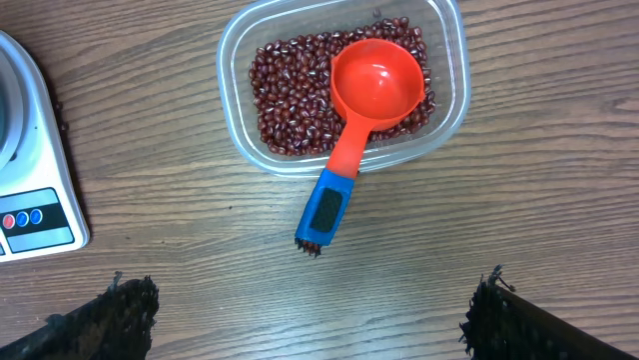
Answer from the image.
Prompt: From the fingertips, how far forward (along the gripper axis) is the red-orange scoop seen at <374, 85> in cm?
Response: About 17.6 centimetres

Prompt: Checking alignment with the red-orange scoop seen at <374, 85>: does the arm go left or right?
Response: Right

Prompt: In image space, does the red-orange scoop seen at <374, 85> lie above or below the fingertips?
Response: Above

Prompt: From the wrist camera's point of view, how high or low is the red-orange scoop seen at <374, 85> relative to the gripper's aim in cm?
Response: 3.4 centimetres up

